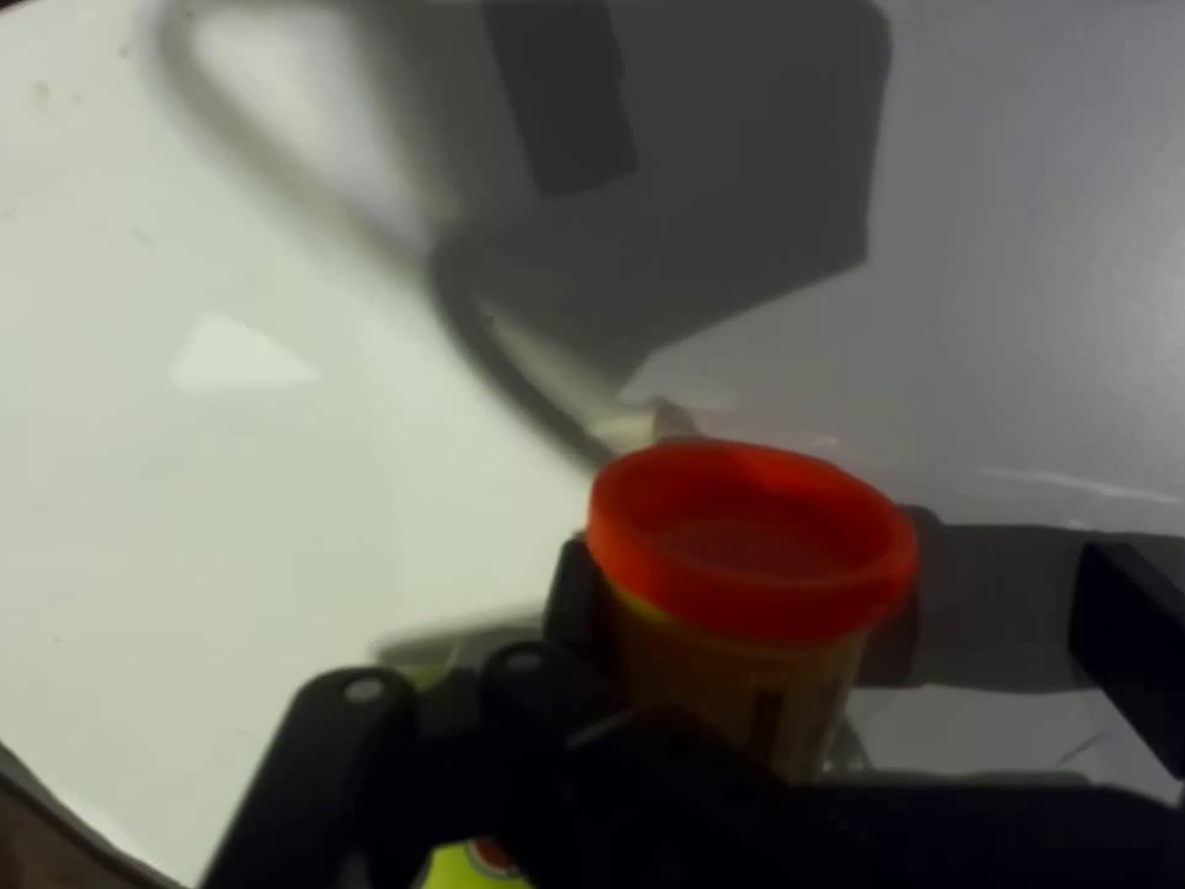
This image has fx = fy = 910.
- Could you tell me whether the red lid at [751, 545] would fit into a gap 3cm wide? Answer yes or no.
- No
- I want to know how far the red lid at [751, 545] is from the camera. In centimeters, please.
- 14.9cm
